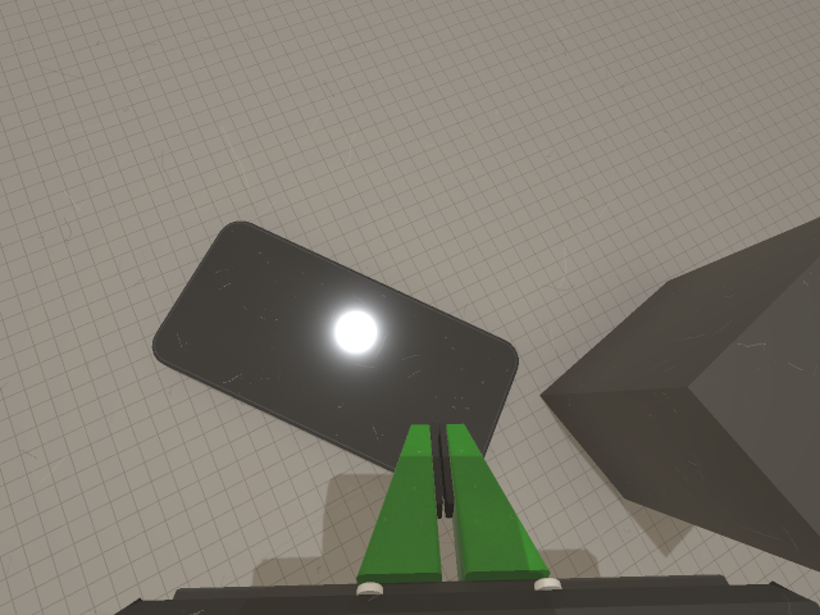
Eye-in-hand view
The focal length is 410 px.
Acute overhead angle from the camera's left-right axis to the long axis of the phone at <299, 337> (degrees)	24°
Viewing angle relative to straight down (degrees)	14°
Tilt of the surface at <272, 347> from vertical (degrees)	90°
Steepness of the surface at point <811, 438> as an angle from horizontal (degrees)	0°
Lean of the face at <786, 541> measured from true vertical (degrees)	0°
